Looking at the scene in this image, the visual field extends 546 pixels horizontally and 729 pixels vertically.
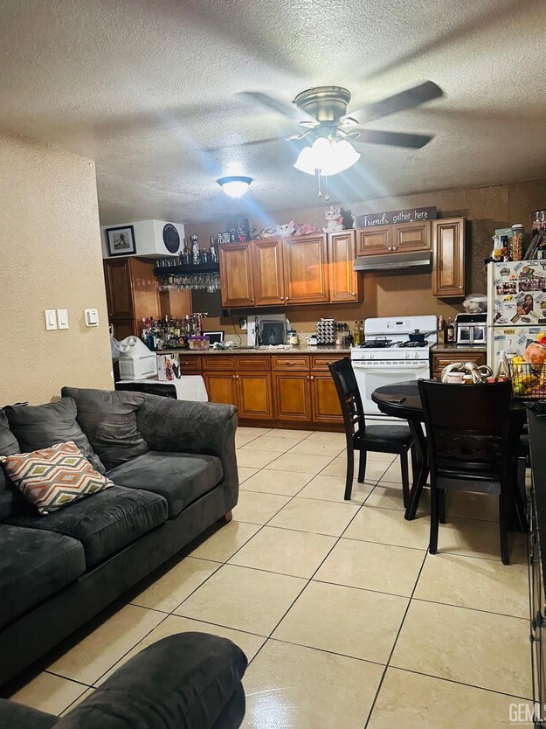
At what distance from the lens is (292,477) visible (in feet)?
13.1

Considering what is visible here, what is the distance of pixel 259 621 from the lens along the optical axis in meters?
2.18

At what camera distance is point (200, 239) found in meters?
6.43

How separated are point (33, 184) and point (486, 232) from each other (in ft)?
13.8

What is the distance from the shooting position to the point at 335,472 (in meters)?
4.05

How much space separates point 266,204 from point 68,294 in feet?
9.50

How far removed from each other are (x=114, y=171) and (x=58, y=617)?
3160 mm

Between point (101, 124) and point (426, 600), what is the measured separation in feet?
10.2

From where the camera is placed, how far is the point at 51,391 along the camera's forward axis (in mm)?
3180

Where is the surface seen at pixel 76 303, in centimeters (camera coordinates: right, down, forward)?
(-135, -42, 337)

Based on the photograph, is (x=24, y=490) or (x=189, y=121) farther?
(x=189, y=121)

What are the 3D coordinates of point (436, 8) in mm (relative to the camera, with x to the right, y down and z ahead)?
(646, -1408, 1929)

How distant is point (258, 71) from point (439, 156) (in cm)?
204

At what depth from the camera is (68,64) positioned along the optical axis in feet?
7.18

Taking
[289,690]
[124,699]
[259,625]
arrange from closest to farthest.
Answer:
[124,699], [289,690], [259,625]

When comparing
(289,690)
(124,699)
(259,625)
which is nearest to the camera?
(124,699)

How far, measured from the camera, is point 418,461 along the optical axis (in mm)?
3218

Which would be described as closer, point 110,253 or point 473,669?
point 473,669

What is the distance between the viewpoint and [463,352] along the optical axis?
4687 mm

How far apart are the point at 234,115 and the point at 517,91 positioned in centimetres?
158

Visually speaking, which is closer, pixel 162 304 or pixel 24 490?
pixel 24 490

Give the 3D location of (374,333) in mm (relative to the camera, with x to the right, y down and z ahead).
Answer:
(1147, -352, 5518)

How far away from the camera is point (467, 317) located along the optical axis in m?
4.93
